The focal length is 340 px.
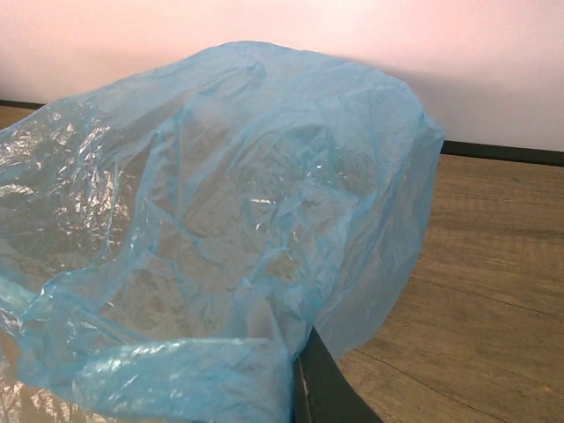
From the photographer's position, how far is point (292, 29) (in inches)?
15.12

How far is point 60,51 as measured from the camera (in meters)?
0.536

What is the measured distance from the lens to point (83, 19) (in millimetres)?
467

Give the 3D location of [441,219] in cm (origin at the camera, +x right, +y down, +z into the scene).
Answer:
(17.4, 0.9, 37.0)

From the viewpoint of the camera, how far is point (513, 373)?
0.926 ft

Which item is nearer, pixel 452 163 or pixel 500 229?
pixel 500 229

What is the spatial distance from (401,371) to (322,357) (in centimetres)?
27.6

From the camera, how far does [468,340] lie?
30.2cm

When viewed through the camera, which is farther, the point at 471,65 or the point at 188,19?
the point at 188,19

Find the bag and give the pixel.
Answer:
[221,246]

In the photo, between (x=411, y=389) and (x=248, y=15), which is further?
(x=248, y=15)

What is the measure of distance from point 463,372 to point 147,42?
1.733 feet

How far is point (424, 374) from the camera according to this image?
29.4cm

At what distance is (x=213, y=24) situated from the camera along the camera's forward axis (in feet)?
1.342

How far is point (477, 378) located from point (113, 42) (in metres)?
0.589

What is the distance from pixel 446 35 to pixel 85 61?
51.5 cm

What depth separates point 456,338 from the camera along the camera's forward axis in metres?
0.304

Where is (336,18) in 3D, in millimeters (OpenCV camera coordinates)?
(59, -202, 357)
